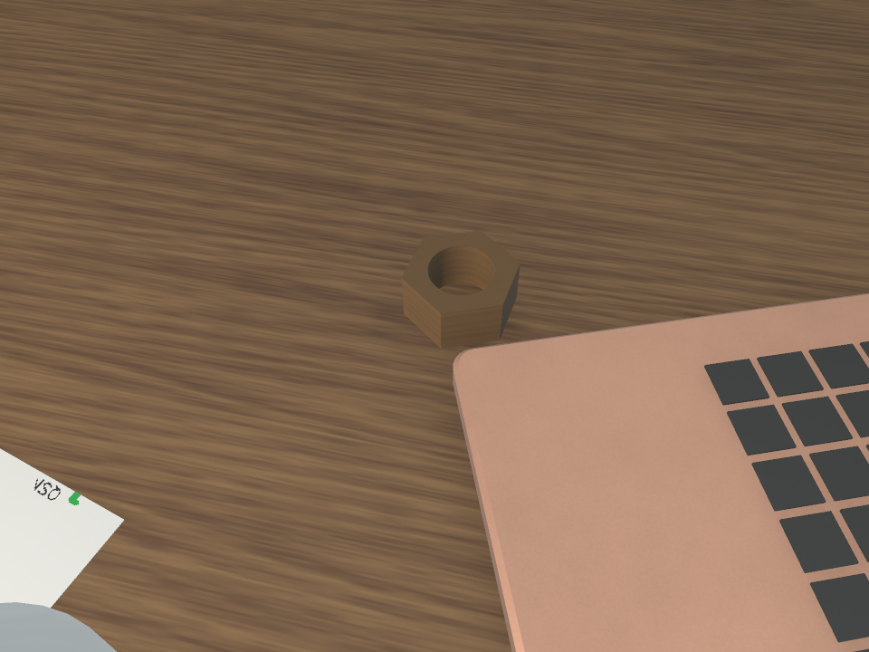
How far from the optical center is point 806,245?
311 mm

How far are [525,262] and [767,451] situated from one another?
117 mm

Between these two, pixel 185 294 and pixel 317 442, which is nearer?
pixel 317 442

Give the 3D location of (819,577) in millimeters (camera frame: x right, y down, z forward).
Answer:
(108, 70, 211)

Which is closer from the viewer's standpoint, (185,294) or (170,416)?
(170,416)

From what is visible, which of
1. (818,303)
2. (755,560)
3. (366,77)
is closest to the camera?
(755,560)

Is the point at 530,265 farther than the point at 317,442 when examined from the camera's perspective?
Yes

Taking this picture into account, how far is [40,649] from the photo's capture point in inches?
3.99

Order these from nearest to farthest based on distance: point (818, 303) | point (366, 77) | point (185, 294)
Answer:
point (818, 303)
point (185, 294)
point (366, 77)

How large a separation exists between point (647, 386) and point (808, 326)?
6.7cm

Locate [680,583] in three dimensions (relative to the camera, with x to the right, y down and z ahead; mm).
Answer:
(69, 72, 210)

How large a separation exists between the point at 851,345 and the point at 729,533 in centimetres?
9.0

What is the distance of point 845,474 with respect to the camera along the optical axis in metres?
0.230

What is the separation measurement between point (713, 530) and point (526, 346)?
0.277ft

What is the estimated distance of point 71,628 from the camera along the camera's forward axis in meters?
0.112

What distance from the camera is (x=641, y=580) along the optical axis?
21.1cm

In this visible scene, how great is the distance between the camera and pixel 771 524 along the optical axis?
0.221 meters

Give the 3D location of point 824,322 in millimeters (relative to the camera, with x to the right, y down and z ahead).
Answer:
(139, -1, 269)

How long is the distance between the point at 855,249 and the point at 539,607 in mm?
207

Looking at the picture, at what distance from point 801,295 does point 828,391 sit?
5.6 centimetres

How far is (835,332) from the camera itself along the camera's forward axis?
266mm

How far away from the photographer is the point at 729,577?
8.33 inches

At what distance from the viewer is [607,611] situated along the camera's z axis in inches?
8.10
